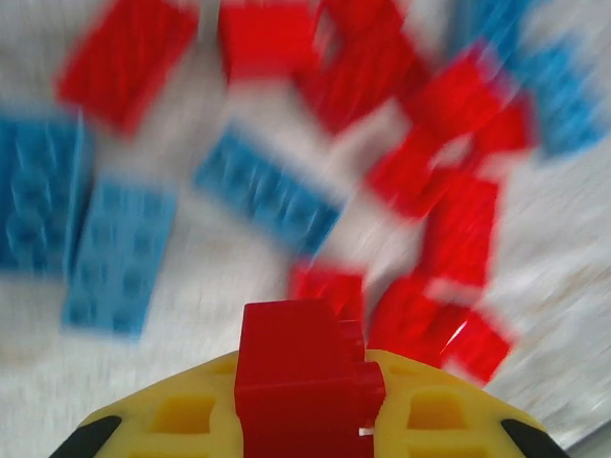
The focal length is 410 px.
The surface at (84, 232) lies at a distance from the surface at (180, 280) of about 4.6 centimeters.
The surface at (47, 409) has a depth from the camera of 17.4 centimeters.
The surface at (84, 232) sits 16.3 centimeters from the camera.
